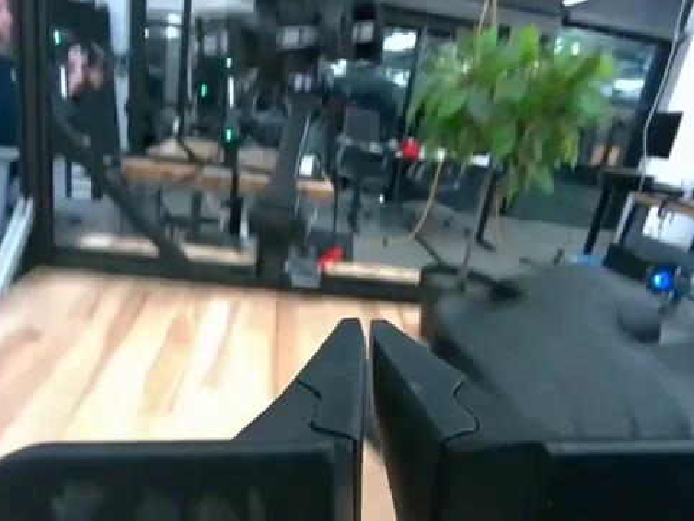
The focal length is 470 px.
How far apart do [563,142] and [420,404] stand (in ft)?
1.851

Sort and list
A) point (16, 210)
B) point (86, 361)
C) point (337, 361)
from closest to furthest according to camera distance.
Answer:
point (337, 361) < point (86, 361) < point (16, 210)

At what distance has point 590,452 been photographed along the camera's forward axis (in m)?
0.036

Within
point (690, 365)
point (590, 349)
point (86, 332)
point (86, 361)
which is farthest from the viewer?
point (86, 332)

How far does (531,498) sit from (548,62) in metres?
0.552

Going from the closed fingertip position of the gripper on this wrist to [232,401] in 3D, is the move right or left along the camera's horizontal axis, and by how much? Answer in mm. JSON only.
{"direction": "left", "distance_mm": 127}

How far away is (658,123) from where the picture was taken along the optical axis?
3.801 meters

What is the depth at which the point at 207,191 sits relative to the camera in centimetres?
174.2

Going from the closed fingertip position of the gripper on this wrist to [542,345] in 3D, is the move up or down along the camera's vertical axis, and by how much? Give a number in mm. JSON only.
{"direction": "down", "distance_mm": 25}

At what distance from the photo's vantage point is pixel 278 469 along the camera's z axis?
1.39 inches

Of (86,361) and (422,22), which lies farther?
(422,22)

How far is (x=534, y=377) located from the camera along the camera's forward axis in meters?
0.223

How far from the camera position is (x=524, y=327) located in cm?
25.3

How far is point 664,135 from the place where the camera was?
3.804 m

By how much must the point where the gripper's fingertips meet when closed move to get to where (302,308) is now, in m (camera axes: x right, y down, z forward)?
(-0.077, 0.058, 0.630)

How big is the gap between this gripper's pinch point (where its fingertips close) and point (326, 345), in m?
0.023

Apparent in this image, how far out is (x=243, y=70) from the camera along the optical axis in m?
0.451

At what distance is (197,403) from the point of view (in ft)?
1.565

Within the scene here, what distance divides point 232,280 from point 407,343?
2.312ft

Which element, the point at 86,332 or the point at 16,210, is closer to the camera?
the point at 86,332

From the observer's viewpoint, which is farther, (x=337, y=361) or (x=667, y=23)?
(x=667, y=23)

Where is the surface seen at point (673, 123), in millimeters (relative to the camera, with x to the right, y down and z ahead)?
(2553, -1071, 3735)

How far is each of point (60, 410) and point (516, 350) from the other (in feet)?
1.357

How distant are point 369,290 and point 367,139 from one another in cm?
389.9

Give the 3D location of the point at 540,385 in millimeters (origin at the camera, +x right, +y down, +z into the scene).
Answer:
(88, 57, 218)

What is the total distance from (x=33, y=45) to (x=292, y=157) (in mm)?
385

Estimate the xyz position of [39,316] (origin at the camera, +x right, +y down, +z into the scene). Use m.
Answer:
(-0.391, 0.071, 0.582)
